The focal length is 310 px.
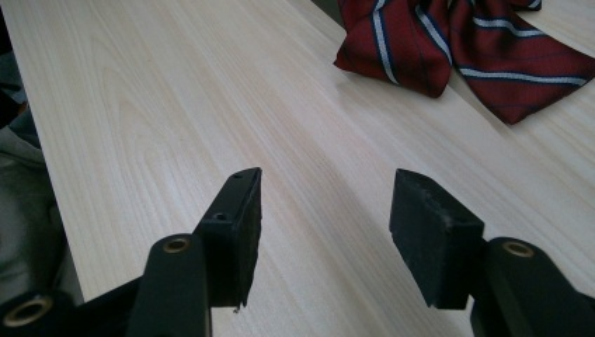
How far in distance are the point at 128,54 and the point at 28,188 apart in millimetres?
155

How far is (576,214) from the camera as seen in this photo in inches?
5.70

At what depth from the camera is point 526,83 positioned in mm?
163

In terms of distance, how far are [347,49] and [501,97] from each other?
88 millimetres

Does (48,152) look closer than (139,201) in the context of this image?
No

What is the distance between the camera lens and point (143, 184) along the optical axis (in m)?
0.199

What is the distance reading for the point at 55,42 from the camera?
273mm

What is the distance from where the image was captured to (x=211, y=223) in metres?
0.071

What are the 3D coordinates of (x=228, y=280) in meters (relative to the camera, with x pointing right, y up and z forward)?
(-0.017, -0.027, 0.074)

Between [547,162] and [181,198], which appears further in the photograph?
[181,198]

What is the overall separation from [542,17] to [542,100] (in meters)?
0.064

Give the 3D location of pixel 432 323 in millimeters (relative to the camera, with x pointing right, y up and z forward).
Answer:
(63, -72, 140)

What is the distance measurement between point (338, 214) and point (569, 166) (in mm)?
118

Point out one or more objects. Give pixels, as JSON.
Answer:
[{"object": "striped bow tie", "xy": [463, 48]}]

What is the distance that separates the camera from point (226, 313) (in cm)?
16.1

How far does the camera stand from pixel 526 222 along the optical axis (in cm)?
14.8

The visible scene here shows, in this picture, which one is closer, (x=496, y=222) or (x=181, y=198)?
(x=496, y=222)

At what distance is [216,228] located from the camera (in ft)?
0.232
